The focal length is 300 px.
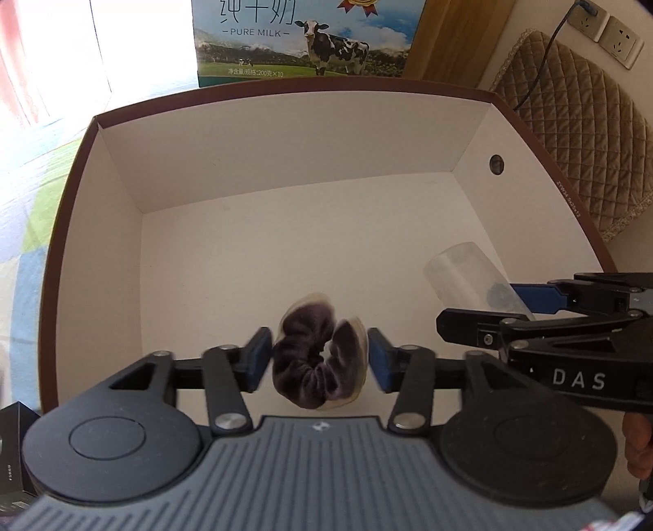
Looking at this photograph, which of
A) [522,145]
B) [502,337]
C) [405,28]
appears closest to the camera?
[502,337]

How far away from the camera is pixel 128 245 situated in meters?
0.208

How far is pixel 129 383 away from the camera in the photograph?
0.243 feet

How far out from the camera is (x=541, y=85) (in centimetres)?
42.2

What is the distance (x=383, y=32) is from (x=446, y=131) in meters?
0.151

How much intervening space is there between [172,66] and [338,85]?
0.392m

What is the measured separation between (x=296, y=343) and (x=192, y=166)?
6.74 inches

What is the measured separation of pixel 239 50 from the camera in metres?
0.312

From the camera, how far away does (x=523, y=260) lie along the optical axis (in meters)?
0.247

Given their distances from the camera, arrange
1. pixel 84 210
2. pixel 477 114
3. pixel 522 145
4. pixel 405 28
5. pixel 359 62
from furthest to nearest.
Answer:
pixel 359 62, pixel 405 28, pixel 477 114, pixel 522 145, pixel 84 210

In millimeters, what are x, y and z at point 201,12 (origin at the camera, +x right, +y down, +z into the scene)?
(-147, -304, 260)

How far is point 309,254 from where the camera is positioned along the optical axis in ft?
0.838

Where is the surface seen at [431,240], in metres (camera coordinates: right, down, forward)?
(0.107, -0.019, 0.279)

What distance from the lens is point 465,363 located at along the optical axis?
0.087m

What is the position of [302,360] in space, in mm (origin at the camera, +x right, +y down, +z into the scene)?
(-8, 46, 134)

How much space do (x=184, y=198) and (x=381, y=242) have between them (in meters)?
0.185

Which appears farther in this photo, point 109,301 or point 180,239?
point 180,239

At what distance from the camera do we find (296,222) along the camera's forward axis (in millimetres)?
268

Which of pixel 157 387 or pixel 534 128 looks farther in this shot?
pixel 534 128

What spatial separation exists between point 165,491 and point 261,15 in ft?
1.332

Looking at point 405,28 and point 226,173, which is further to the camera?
point 405,28

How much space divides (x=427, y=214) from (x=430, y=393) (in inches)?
9.86

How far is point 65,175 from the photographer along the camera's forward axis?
0.269 metres
